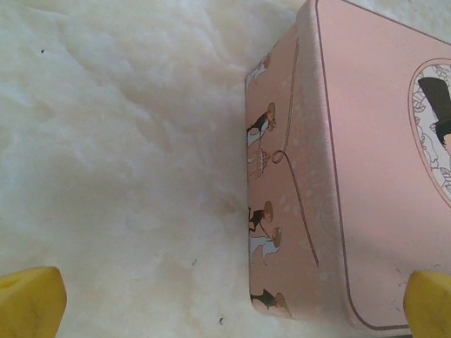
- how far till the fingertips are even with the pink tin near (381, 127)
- 9.8 centimeters
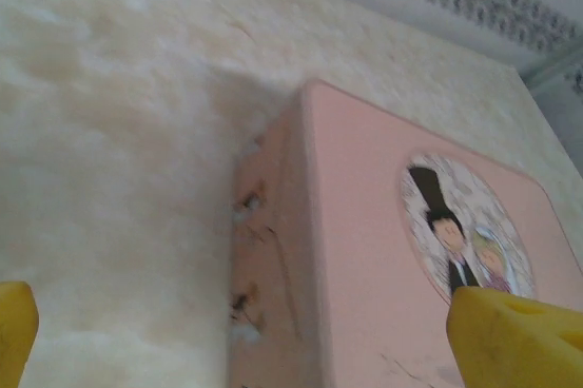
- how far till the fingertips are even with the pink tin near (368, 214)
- 10.9 centimeters
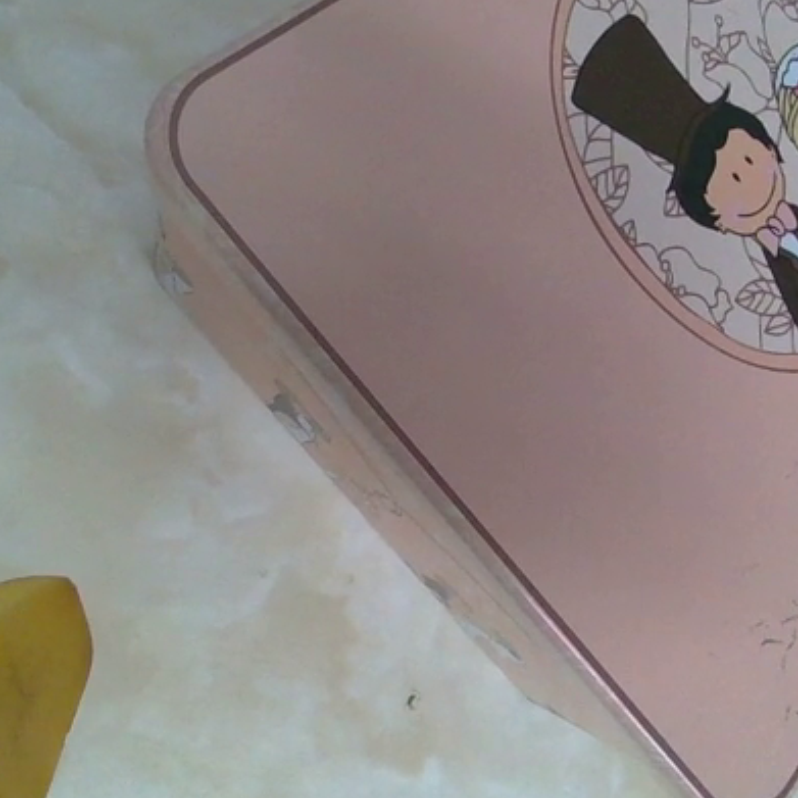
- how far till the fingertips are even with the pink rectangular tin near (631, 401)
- 6.7 centimeters
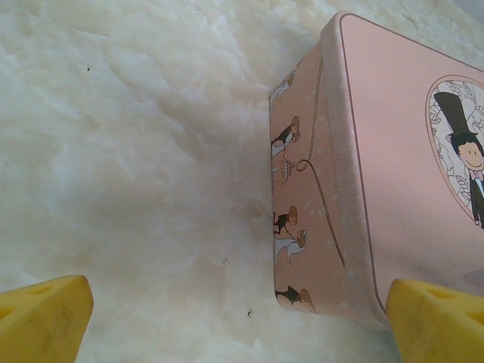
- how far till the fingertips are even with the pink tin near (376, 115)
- 9.3 centimeters
